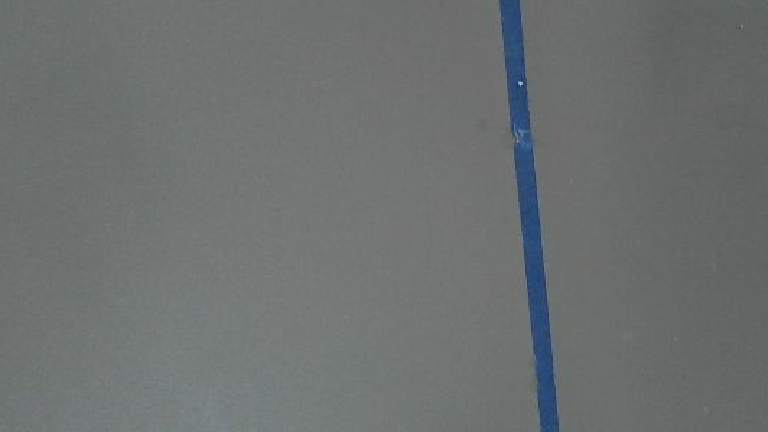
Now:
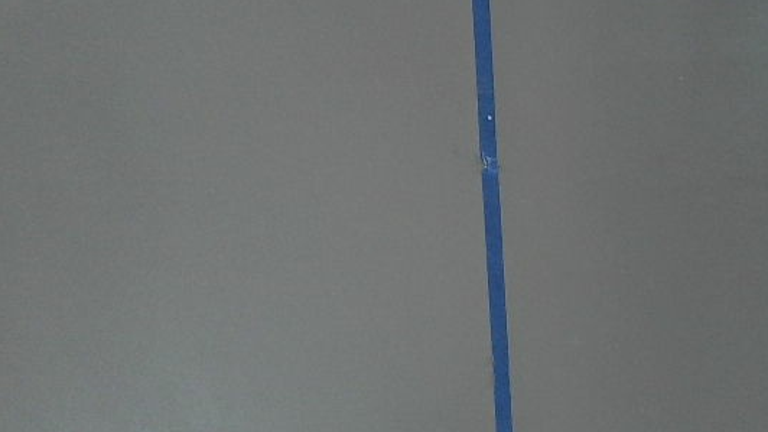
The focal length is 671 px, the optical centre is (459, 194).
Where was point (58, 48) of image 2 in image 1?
[19, 27]
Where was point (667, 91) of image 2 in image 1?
[726, 43]
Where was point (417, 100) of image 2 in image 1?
[436, 67]
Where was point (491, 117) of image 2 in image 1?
[522, 83]
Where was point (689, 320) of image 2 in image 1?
[758, 305]
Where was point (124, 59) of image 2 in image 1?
[95, 37]
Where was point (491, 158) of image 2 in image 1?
[524, 130]
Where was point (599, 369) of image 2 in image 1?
[657, 365]
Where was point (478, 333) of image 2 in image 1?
[517, 330]
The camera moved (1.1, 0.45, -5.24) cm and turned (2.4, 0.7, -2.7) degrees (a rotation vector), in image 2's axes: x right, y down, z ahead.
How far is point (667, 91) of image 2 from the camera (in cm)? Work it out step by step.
Match in image 1: (726, 43)
Lens distortion: small
Without the rotation = (726, 43) rotated by (-2.4, -0.7, 2.7) degrees = (721, 85)
Shift in x = 721 - 667 = 54 px
Pixels from centre = 721 - 459 = 262 px
Depth = (focal length · move right - pixels from centre · move ahead) / shift = (671 · 1.1 - 262 · (-5.24)) / 54 = (738.1 - (-1372.88)) / 54 = 2110.98 / 54 = 39.1 cm
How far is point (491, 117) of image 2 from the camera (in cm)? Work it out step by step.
Match in image 1: (522, 83)
Lens distortion: small
Without the rotation = (522, 83) rotated by (-2.4, -0.7, 2.7) degrees = (518, 115)
Shift in x = 518 - 491 = 27 px
Pixels from centre = 518 - 459 = 59 px
Depth = (focal length · move right - pixels from centre · move ahead) / shift = (671 · 1.1 - 59 · (-5.24)) / 27 = (738.1 - (-309.16)) / 27 = 1047.26 / 27 = 38.8 cm
